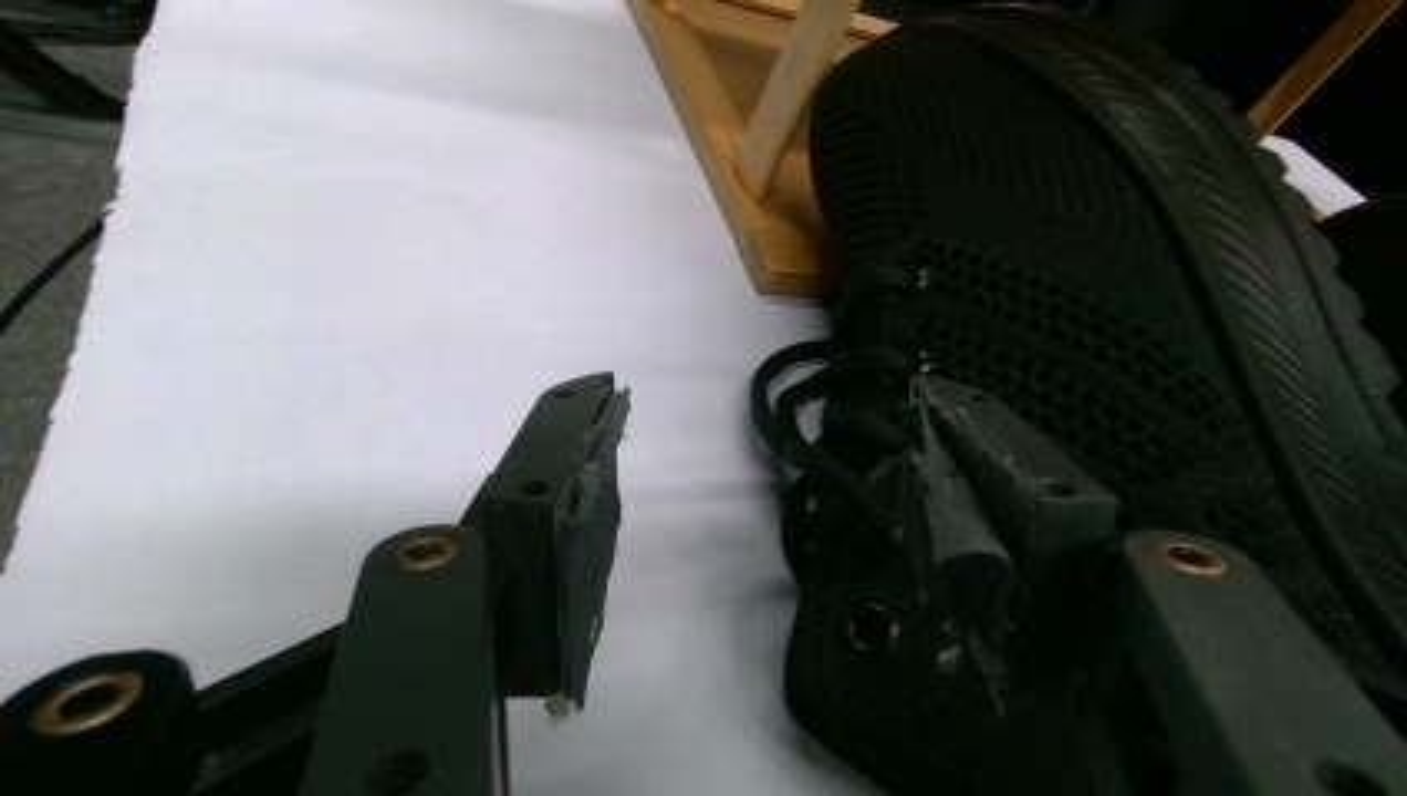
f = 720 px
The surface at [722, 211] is 0 inches above the table.
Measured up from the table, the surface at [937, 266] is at 2 inches.
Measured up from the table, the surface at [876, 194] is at 2 inches.
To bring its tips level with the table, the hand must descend 2 inches.
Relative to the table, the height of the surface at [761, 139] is 1 inch.
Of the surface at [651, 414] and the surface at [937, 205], the surface at [937, 205] is higher.
